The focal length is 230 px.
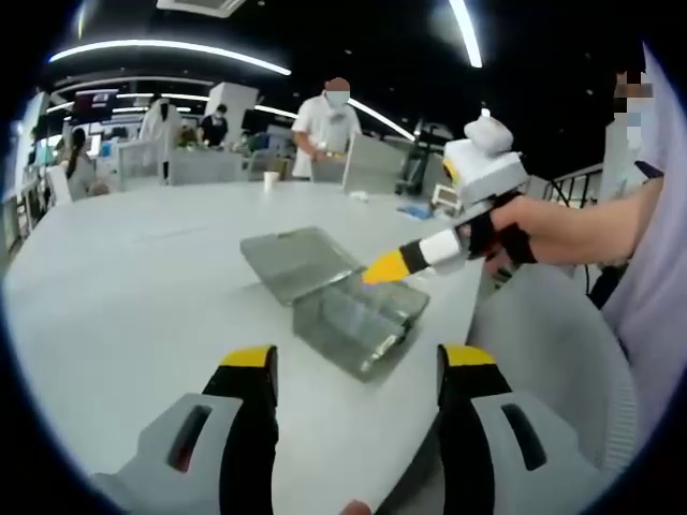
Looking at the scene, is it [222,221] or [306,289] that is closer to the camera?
[306,289]

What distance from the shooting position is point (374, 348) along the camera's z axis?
25.4cm

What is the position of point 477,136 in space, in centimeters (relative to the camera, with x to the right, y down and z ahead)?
(10.7, -9.5, 15.8)

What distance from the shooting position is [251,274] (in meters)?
0.352

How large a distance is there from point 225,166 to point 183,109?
19.033 feet

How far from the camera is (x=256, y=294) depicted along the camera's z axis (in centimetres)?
30.7

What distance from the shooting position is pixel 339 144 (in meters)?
1.659

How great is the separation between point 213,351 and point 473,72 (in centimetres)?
384.8

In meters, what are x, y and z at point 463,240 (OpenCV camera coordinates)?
(0.091, -0.006, 0.174)

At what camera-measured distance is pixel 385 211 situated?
106.3cm

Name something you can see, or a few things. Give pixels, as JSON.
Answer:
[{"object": "white counter", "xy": [129, 290]}]

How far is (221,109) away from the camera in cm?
303.0

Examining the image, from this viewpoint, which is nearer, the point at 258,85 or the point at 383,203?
the point at 383,203

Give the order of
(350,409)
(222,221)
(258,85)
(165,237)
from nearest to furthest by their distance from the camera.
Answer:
1. (350,409)
2. (165,237)
3. (222,221)
4. (258,85)

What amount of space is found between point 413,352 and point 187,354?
271 mm

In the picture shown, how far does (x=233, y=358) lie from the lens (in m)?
0.085

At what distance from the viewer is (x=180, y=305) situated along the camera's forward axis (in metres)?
0.234

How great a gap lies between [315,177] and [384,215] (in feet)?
2.683
